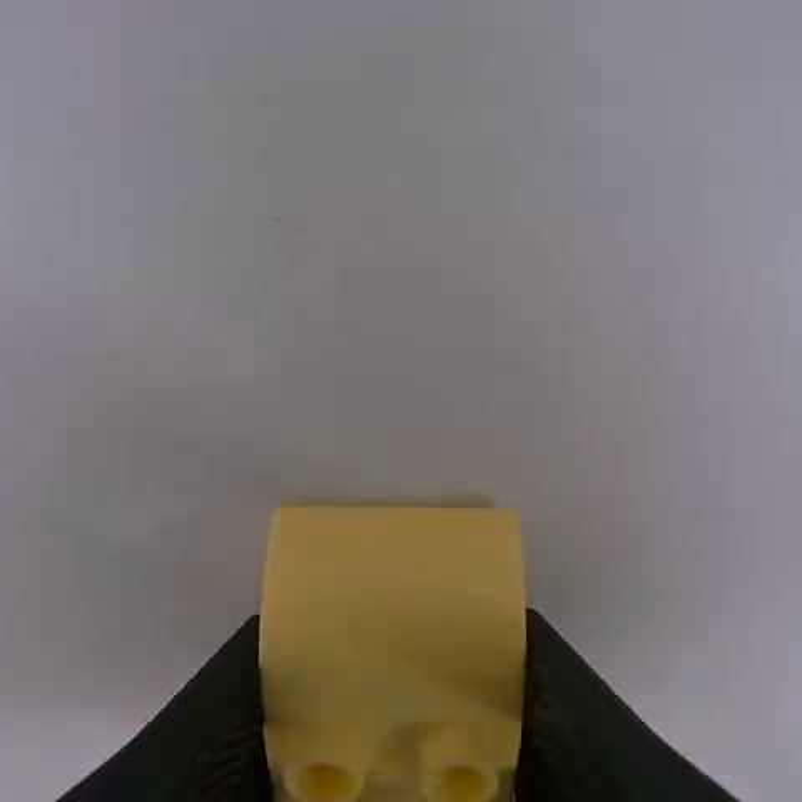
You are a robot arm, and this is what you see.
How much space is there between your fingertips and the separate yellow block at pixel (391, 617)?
1.7 centimeters.
